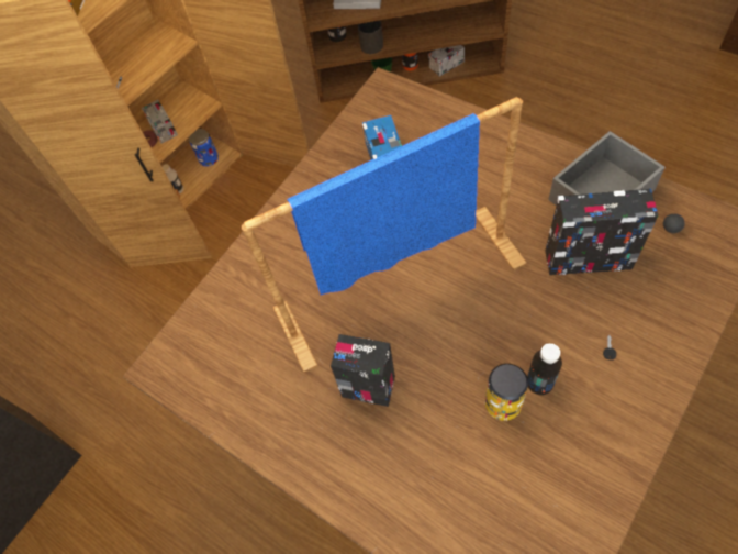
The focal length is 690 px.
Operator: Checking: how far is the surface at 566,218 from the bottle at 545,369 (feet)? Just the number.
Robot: 0.9
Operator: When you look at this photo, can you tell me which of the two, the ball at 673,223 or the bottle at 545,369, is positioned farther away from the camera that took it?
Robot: ball
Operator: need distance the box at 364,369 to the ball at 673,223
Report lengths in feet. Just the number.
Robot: 2.3
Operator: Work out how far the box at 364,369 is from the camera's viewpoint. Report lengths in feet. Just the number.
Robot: 3.8
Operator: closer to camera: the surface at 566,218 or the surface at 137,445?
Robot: surface at 566,218
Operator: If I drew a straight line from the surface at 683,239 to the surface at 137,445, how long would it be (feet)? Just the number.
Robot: 5.5
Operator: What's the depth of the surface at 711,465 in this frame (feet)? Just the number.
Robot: 6.6
